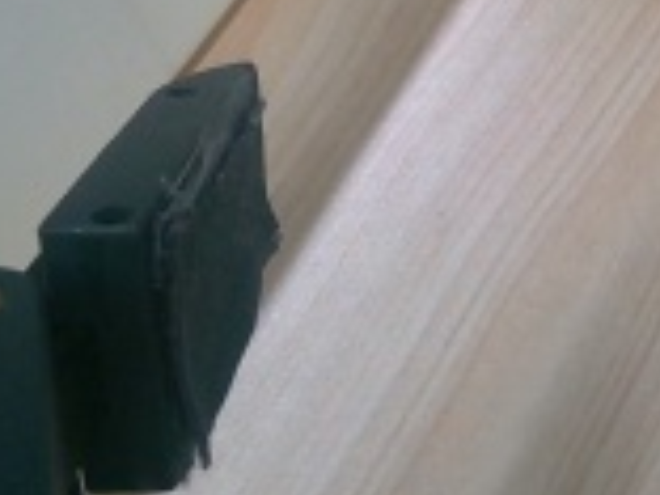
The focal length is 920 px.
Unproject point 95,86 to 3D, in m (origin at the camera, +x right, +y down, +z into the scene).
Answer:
(-0.041, -0.029, 0.167)

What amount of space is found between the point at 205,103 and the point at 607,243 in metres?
0.088

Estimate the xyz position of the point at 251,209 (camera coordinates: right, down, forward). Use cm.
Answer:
(-0.8, -0.4, 10.1)

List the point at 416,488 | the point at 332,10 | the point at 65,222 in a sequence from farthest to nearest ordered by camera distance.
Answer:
the point at 332,10 > the point at 416,488 > the point at 65,222

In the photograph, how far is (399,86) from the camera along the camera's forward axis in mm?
181

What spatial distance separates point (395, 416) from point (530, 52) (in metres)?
0.075

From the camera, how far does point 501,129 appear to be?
0.172 m

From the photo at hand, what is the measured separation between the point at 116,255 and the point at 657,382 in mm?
103

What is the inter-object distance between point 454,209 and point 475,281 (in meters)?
0.015

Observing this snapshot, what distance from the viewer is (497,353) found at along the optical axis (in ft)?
0.517

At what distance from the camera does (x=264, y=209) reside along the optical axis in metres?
0.105

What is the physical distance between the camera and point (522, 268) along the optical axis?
16.2 cm

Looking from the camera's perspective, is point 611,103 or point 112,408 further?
point 611,103

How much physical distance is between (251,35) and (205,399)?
0.401 ft

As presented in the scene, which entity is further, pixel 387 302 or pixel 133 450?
pixel 387 302

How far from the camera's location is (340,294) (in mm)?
169

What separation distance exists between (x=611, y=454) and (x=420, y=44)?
87 mm

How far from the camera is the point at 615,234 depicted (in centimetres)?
15.9

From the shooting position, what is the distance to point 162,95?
0.338 ft

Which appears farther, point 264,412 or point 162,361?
point 264,412

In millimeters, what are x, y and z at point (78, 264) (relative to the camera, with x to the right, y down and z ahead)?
(-20, 1, 78)

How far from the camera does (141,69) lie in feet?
0.581

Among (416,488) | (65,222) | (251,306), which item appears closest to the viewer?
(65,222)
